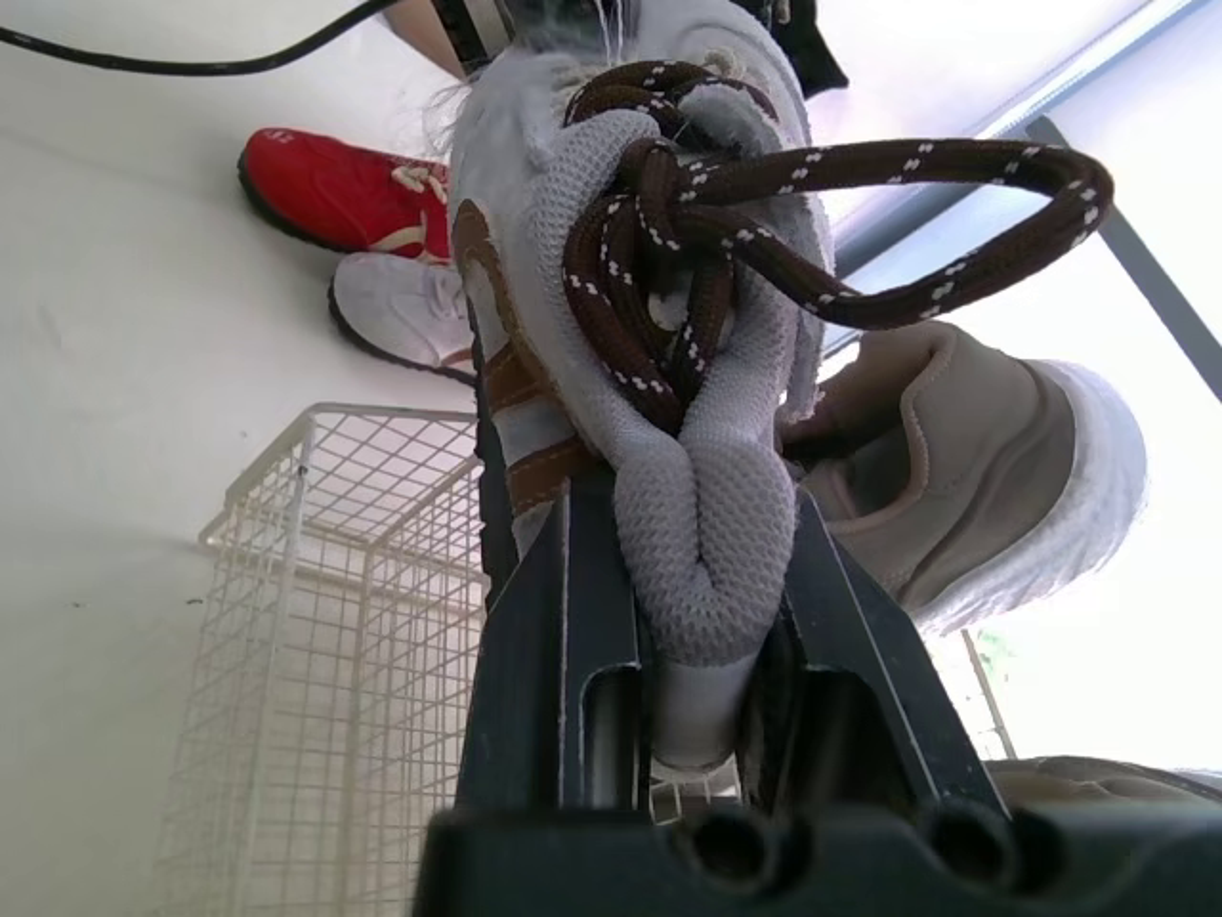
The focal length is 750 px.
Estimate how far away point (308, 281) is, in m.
0.444
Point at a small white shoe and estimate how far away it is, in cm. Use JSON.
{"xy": [401, 306], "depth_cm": 43.5}
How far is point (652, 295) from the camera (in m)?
0.077
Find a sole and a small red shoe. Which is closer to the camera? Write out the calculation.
Sole: at (1100, 501), depth ≈ 23.5 cm
Small red shoe: at (337, 195), depth ≈ 43.9 cm
Depths: 23.5 < 43.9
Answer: sole
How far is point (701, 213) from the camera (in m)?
0.071
